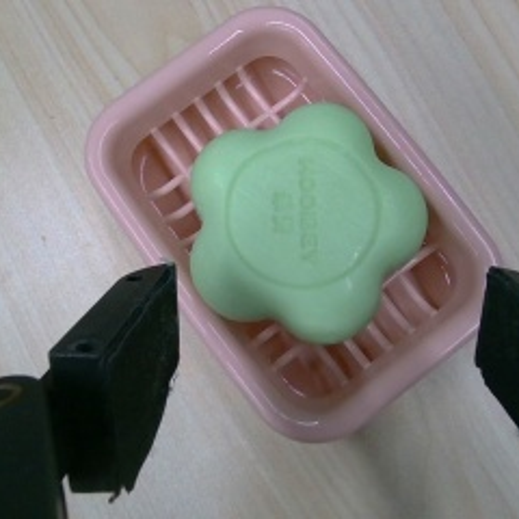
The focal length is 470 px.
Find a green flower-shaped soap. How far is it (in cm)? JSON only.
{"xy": [312, 215], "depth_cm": 11.8}
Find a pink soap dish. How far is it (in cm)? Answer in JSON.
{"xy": [264, 68], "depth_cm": 15.7}
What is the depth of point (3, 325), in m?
0.170
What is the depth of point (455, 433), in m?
0.164
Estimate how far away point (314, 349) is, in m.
0.152
